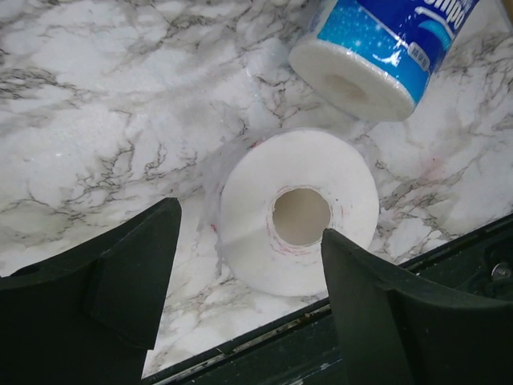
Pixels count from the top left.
**Question:** The specked roll @ (369, 55): which way does the marble have to move to get there, right or left?
**Answer:** right

**Question:** Is the white paper towel roll @ (303, 182) found to the left or right of the marble in this wrist-cam image?
**Answer:** right

**Question:** The white paper towel roll @ (303, 182) is the goal: which vertical direction on screen gets the marble there?
**Answer:** down

